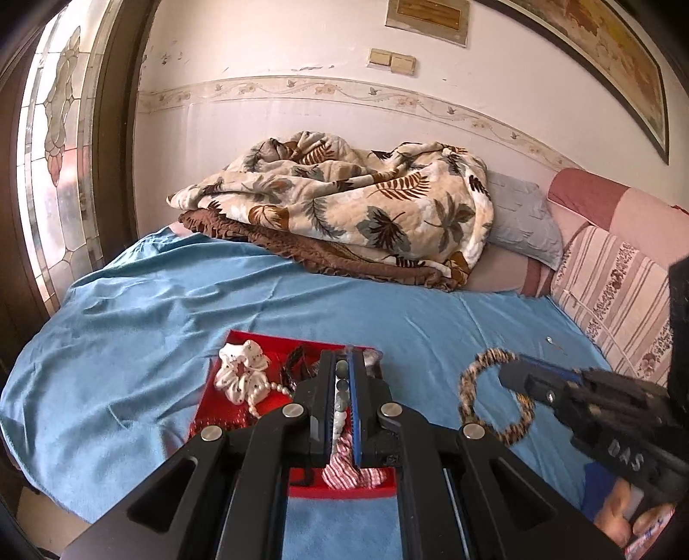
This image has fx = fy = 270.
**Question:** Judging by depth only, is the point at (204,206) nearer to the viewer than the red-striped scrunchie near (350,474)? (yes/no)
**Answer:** No.

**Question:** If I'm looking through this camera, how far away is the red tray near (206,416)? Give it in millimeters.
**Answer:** Depth: 254 mm.

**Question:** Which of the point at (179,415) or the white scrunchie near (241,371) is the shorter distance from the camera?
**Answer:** The point at (179,415), by the look of it.

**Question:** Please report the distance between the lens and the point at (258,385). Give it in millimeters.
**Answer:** It's 322 mm away.

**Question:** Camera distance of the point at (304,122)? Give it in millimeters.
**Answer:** Somewhere near 801 mm.

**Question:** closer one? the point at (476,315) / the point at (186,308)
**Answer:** The nearer one is the point at (186,308).

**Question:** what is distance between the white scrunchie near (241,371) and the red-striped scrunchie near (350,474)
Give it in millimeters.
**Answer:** Straight line: 194 mm.

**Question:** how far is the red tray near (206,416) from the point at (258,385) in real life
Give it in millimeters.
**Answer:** About 86 mm, straight-line.

